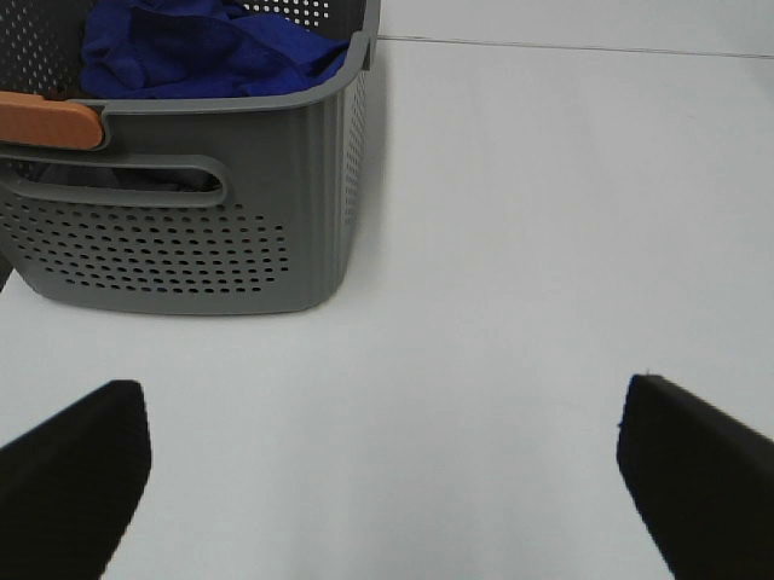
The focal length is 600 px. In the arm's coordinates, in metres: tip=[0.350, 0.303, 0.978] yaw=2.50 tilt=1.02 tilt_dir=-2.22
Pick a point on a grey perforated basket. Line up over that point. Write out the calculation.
Grey perforated basket: at (183, 242)
Going straight down, the gripper lands: below the image
Error right in the image ≈ -0.114 m
Error up in the image ≈ 0.183 m
Image right, in the arm's axes = (cos(yaw), sin(yaw)) = (cos(2.50), sin(2.50)) = (-0.801, 0.598)
Image up, in the arm's axes = (-sin(yaw), cos(yaw)) = (-0.598, -0.801)
Move = error right * image right + error up * image up = -0.114 * (-0.801, 0.598) + 0.183 * (-0.598, -0.801) = (-0.018, -0.215) m
New position = tip + move = (0.350, 0.303) + (-0.018, -0.215) = (0.332, 0.088) m
Length of the move = sqrt((-0.018)^2 + (-0.215)^2) = 0.216 m
Already lined up (within 0.02 m)? 0.216 >= 0.02, so no
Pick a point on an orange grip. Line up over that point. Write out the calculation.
Orange grip: at (48, 125)
Going straight down, the gripper lands: below the image
Error right in the image ≈ -0.154 m
Error up in the image ≈ 0.176 m
Image right, in the arm's axes = (cos(yaw), sin(yaw)) = (cos(2.50), sin(2.50)) = (-0.801, 0.598)
Image up, in the arm's axes = (-sin(yaw), cos(yaw)) = (-0.598, -0.801)
Move = error right * image right + error up * image up = -0.154 * (-0.801, 0.598) + 0.176 * (-0.598, -0.801) = (0.018, -0.233) m
New position = tip + move = (0.350, 0.303) + (0.018, -0.233) = (0.368, 0.070) m
Length of the move = sqrt(0.018^2 + (-0.233)^2) = 0.234 m
Already lined up (within 0.02 m)? 0.234 >= 0.02, so no
